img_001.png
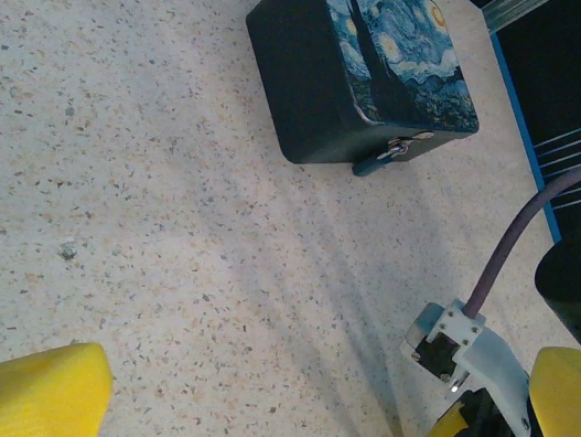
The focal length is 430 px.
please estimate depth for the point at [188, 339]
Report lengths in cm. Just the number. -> 22.6
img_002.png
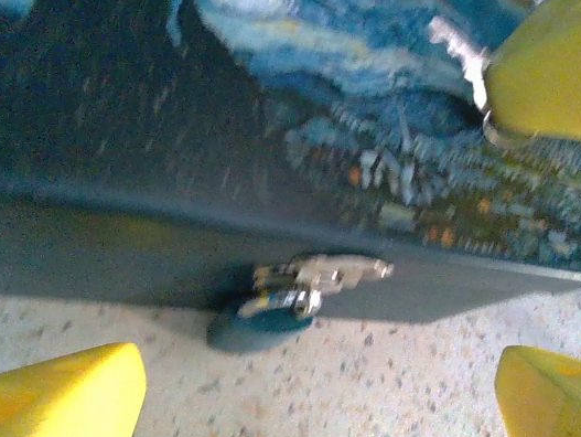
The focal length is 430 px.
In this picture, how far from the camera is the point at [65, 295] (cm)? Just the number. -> 11.9
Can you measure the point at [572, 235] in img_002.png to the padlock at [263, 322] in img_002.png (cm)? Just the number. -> 8.5
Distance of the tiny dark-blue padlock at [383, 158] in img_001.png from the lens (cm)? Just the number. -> 33.7
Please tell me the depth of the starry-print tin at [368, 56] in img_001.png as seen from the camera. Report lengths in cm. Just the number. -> 27.6
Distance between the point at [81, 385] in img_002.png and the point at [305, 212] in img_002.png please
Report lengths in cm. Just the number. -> 4.8
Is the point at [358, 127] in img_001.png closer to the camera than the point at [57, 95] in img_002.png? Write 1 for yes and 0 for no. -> 0
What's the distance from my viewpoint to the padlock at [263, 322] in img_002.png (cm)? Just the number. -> 11.7
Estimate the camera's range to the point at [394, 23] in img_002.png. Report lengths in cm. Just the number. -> 11.2
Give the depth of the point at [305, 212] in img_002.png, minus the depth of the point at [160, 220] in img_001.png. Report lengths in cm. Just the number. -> -15.8
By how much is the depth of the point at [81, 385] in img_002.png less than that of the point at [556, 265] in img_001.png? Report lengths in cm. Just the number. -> 12.5
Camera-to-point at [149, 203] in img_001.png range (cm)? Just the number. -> 23.4
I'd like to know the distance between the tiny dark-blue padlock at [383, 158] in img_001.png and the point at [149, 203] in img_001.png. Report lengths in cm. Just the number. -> 18.6
